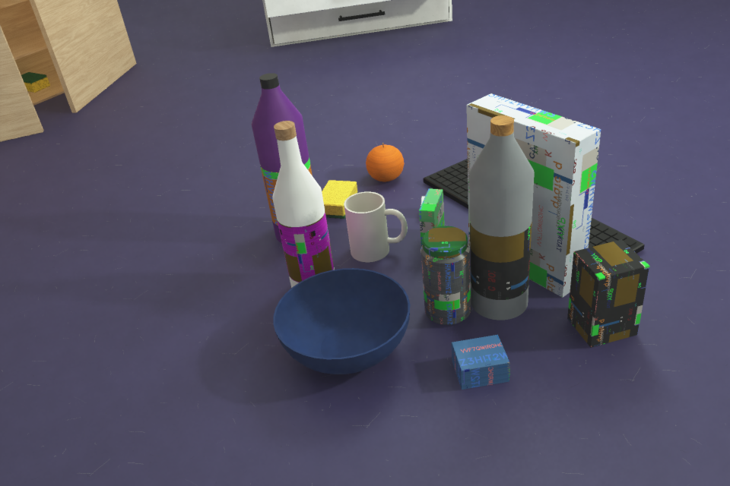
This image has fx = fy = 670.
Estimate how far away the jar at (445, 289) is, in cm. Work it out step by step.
Real size ≈ 15.0 cm
Edge pixels: (444, 226), (447, 324)
Size in pixels = √((447 - 444)² + (324 - 226)²) = 98 px
Depth = focal length · real size / size in pixels = 670 · 15.0 / 98 = 102.6 cm
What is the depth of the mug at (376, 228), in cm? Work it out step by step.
Real size ≈ 11.8 cm
Edge pixels: (372, 192), (381, 258)
Size in pixels = √((381 - 372)² + (258 - 192)²) = 67 px
Depth = focal length · real size / size in pixels = 670 · 11.8 / 67 = 118.0 cm
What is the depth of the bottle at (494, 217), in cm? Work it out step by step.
Real size ≈ 8.5 cm
Edge pixels: (470, 217), (531, 217)
Size in pixels = 531 - 470 = 61 px
Depth = focal length · real size / size in pixels = 670 · 8.5 / 61 = 93.4 cm
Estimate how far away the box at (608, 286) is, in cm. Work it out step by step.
Real size ≈ 14.5 cm
Edge pixels: (603, 343), (613, 241)
Size in pixels = √((613 - 603)² + (343 - 241)²) = 102 px
Depth = focal length · real size / size in pixels = 670 · 14.5 / 102 = 95.2 cm
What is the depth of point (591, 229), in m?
1.156
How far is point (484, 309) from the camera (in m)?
1.018
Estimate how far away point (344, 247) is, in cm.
121.7
